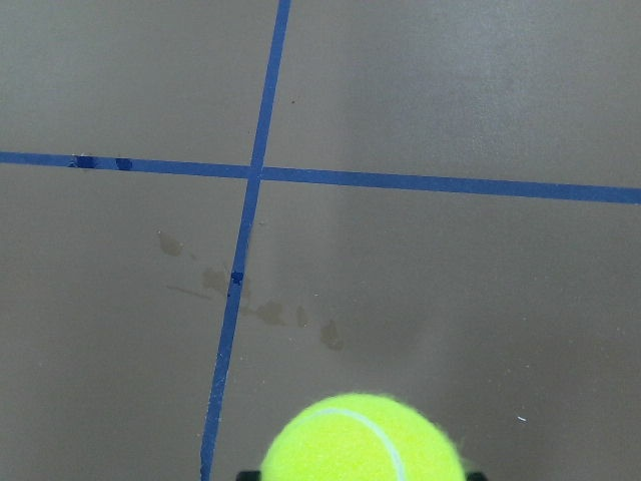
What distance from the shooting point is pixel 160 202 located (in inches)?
14.27

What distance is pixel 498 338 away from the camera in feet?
0.959

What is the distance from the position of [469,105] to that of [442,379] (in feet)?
0.611

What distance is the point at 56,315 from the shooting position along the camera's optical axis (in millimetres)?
365

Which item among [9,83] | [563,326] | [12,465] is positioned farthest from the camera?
[9,83]

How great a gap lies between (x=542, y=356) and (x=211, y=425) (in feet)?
0.734

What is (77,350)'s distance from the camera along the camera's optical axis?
35.6cm

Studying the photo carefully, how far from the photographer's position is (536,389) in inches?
11.11

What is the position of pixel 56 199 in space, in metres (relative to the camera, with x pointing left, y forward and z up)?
(0.220, 0.385, 0.033)

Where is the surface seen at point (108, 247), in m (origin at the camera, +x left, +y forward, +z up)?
(0.168, 0.366, -0.006)

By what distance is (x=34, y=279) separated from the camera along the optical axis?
376 millimetres

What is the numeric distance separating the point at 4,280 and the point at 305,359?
26.5 centimetres

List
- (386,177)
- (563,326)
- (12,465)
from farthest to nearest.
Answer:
(12,465) > (386,177) > (563,326)

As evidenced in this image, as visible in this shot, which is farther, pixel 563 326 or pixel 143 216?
pixel 143 216

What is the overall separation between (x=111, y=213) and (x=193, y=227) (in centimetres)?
7.4

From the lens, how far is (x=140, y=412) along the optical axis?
336 millimetres

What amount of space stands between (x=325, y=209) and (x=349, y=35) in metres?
0.137

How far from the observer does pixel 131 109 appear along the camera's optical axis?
384 mm

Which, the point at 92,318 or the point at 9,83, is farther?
the point at 9,83

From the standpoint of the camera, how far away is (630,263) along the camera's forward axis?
0.283 meters

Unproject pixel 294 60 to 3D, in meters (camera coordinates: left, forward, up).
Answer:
(0.020, 0.359, 0.138)

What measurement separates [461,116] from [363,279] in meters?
0.132
